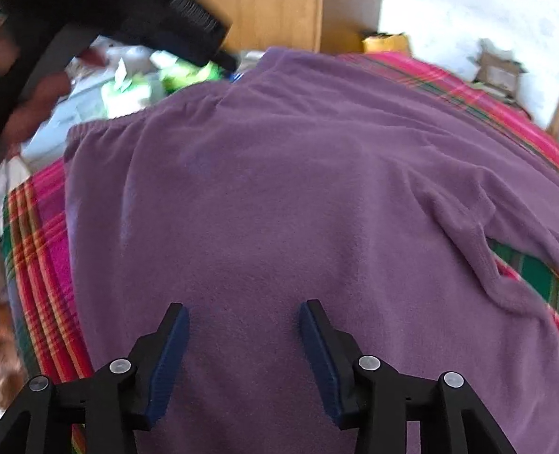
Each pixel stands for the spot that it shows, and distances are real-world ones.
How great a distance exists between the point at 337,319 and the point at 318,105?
19.4cm

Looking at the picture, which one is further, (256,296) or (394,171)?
(394,171)

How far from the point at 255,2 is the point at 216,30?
3.791ft

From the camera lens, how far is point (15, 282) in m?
0.12

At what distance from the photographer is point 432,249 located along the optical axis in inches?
5.75

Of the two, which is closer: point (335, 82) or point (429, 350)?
point (429, 350)

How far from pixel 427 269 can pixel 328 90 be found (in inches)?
8.58

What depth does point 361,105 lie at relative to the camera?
0.857ft

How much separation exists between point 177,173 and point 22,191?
0.16 metres

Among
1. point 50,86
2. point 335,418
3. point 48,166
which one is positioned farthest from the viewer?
point 48,166

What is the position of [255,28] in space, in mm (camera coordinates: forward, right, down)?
(1028, -78, -848)

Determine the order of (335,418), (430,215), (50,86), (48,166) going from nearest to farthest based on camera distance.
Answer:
(335,418) → (50,86) → (430,215) → (48,166)

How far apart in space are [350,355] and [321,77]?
297 mm

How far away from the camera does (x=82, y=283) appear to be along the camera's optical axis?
12.0cm

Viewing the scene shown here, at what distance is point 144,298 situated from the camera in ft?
0.39

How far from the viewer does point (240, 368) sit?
10.4cm

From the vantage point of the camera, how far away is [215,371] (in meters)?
0.10

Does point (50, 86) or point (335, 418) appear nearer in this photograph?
point (335, 418)

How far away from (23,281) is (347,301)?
0.618 ft

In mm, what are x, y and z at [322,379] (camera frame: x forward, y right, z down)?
(82, 15, 48)

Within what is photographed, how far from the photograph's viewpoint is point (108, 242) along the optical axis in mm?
135

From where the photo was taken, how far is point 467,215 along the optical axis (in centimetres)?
15.3

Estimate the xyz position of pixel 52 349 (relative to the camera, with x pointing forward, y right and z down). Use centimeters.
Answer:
(10.4, -11.3, 6.2)
